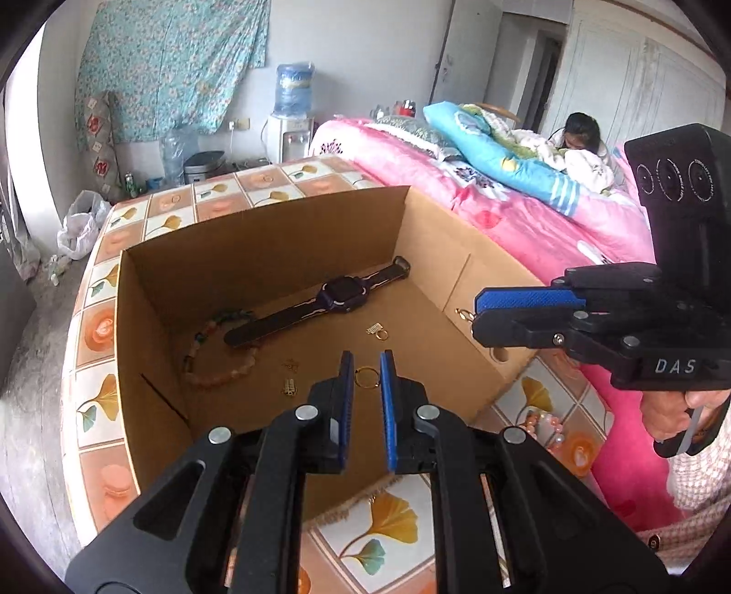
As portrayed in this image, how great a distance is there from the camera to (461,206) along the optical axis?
49.3 cm

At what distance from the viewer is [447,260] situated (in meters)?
0.30

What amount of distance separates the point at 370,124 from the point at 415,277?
0.65 metres

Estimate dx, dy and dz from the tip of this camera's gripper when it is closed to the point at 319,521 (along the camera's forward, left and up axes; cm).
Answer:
(1.9, 3.4, -13.0)

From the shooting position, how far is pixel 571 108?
5.604 feet

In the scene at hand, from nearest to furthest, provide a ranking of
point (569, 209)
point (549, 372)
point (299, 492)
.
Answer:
point (299, 492) < point (549, 372) < point (569, 209)

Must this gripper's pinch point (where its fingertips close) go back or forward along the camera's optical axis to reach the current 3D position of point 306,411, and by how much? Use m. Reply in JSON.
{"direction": "back", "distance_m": 0.051}

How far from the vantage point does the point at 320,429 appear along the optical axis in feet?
0.25

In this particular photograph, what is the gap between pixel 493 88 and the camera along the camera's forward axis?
230.1 cm

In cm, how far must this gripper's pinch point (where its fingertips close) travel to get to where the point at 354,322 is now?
16.8

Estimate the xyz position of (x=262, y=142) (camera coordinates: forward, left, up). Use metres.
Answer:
(1.772, 0.780, 1.105)

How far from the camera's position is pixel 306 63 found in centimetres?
135.9

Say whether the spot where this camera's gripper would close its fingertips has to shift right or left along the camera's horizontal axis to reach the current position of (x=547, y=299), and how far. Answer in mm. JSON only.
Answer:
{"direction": "right", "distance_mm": 89}

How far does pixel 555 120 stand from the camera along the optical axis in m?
1.92

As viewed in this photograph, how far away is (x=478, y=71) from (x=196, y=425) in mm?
3285

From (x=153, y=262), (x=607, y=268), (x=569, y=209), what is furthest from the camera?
(x=569, y=209)

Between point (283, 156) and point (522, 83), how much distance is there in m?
3.02

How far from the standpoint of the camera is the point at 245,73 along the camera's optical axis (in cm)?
133.9

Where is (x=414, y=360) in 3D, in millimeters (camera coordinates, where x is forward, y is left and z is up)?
(274, -47, -69)

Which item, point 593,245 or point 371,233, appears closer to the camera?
point 371,233

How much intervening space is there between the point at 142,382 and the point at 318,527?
0.521 feet

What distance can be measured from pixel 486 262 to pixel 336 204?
0.16 m

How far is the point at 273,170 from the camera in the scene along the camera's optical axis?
569mm

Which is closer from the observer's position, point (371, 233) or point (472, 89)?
point (371, 233)

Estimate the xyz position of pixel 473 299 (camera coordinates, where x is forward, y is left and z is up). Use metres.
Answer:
(0.281, -0.111, -0.008)

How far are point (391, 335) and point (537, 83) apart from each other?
401.4 centimetres
